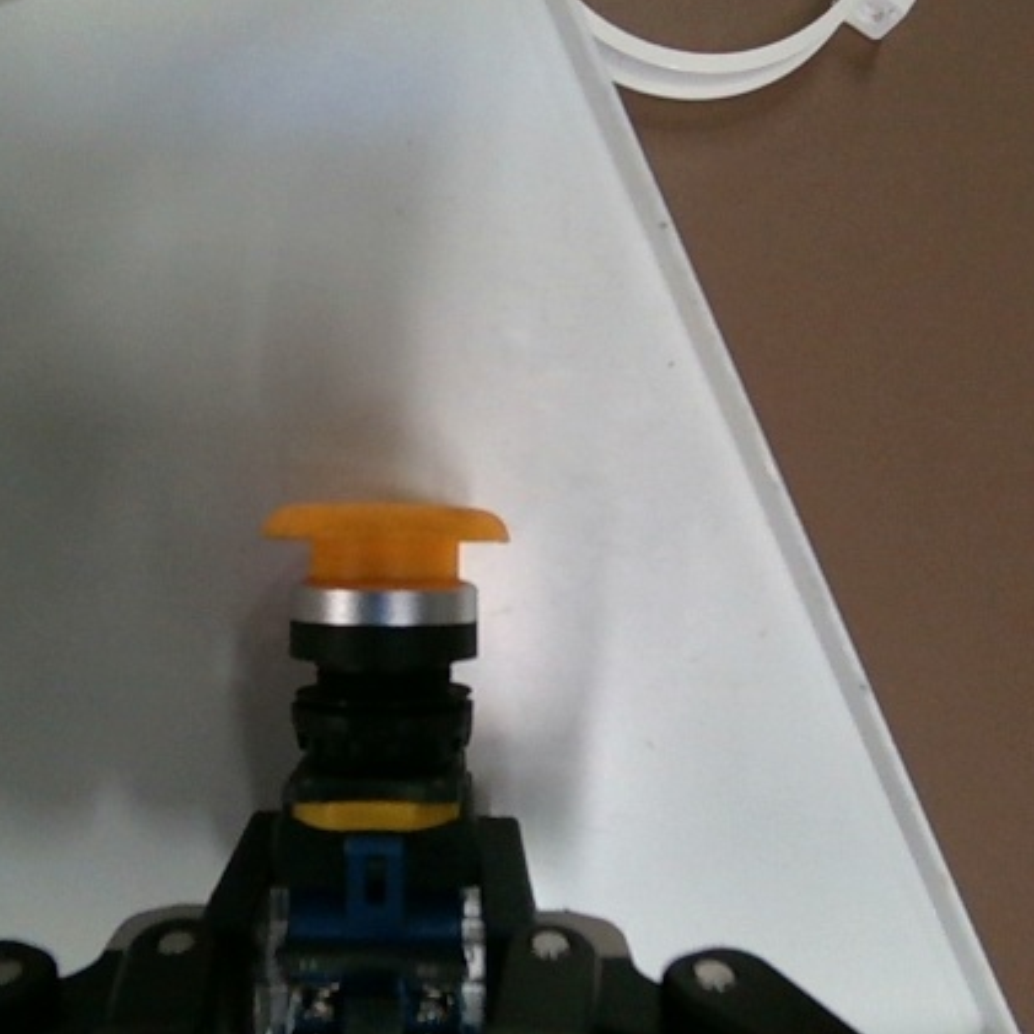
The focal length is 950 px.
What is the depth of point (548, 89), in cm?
17.8
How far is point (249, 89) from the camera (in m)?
0.18
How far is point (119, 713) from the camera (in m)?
0.18
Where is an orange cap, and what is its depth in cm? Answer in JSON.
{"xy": [367, 544], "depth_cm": 14.2}
